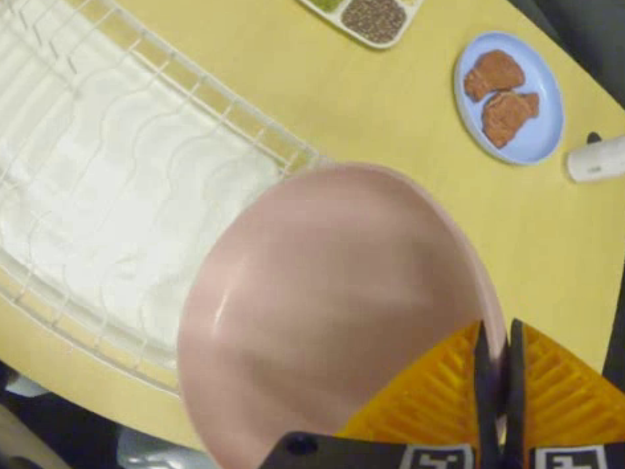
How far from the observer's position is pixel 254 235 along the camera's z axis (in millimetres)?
274

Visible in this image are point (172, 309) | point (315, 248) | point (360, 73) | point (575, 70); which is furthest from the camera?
point (575, 70)

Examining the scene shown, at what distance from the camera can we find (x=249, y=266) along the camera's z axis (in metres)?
0.28

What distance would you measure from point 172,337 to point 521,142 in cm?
54.4

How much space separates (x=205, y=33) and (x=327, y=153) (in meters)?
0.22

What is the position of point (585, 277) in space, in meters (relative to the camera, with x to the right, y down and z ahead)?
(0.436, 0.097, 0.610)

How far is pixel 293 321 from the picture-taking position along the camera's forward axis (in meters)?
0.26

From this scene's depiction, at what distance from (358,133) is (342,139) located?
23mm

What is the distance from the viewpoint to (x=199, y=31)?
443 millimetres

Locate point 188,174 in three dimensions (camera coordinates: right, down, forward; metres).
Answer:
(-0.128, -0.061, 0.423)

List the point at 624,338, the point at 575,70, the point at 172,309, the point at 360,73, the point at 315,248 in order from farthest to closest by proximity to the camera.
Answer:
the point at 624,338 → the point at 575,70 → the point at 360,73 → the point at 172,309 → the point at 315,248

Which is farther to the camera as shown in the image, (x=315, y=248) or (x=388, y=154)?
(x=388, y=154)

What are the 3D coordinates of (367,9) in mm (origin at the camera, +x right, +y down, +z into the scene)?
(48, -325, 490)

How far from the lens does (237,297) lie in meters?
0.28

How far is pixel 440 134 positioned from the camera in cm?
53.3

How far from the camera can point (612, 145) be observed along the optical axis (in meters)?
0.51

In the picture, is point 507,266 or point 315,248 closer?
point 315,248

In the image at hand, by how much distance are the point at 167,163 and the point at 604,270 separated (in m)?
0.69

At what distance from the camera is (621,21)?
56.1 cm

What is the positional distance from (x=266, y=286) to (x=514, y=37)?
575mm

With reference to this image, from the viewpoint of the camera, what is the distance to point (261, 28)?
1.523 feet

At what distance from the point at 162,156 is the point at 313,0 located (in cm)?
28.1

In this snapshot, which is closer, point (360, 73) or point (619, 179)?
point (360, 73)
